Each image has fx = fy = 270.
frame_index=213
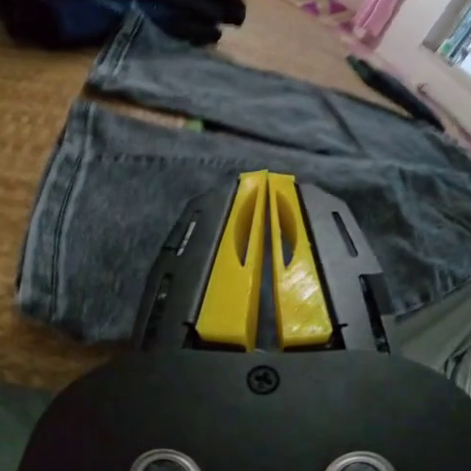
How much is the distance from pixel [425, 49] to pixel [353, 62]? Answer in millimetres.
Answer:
1075mm
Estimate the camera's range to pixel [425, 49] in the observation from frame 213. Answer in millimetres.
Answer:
1224mm
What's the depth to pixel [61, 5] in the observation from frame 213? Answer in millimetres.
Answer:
222mm
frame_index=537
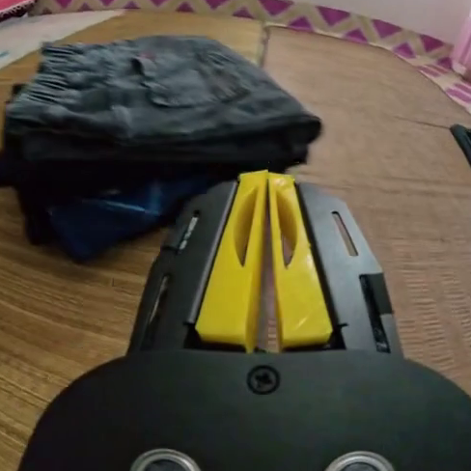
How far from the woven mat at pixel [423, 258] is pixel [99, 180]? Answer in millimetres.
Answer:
434mm
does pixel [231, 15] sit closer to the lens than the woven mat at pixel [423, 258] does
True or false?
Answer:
false
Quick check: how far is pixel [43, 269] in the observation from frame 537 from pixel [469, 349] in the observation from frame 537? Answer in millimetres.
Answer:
510mm
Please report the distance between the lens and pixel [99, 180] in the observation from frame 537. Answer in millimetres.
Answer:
255mm
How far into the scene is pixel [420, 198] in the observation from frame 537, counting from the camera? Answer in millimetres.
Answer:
429mm
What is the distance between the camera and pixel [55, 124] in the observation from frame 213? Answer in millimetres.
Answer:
222mm
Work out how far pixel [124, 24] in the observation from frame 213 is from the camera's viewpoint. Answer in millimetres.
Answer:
296mm
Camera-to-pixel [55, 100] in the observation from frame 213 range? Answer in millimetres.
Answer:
234mm
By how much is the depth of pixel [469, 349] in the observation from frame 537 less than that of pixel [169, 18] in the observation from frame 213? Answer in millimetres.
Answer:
88mm
